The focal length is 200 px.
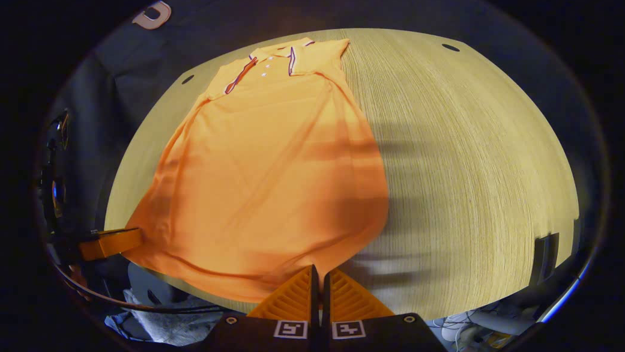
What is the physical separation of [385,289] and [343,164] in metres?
0.15

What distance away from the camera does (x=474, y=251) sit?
0.13 meters

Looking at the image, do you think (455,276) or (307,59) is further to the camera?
(307,59)

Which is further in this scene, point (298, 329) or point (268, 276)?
point (268, 276)

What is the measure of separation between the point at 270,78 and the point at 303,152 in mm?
208

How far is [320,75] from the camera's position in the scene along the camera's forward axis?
0.28 m

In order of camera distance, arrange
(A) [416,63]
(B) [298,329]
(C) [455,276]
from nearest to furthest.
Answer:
(B) [298,329] < (C) [455,276] < (A) [416,63]

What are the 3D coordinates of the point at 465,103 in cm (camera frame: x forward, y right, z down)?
(21.1, 23.9, -13.8)

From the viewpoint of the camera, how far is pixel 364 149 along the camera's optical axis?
20.5 cm

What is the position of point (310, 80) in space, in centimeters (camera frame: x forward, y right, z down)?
(28.2, -0.5, -17.8)

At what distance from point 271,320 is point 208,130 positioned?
12.03 inches

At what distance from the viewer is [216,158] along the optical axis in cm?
24.1

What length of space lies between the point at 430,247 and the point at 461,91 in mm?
294

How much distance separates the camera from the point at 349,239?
0.532ft

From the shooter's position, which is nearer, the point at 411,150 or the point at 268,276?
the point at 268,276

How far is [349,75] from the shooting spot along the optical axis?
279 millimetres

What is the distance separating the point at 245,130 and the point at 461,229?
0.977 ft

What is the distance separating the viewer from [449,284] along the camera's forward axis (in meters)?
0.12

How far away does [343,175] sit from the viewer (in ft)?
0.64

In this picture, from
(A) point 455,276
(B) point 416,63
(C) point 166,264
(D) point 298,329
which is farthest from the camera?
(B) point 416,63

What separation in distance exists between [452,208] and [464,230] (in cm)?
3.1

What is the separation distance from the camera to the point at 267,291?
5.98 inches

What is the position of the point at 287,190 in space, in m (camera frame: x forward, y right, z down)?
(0.200, -0.026, 0.017)
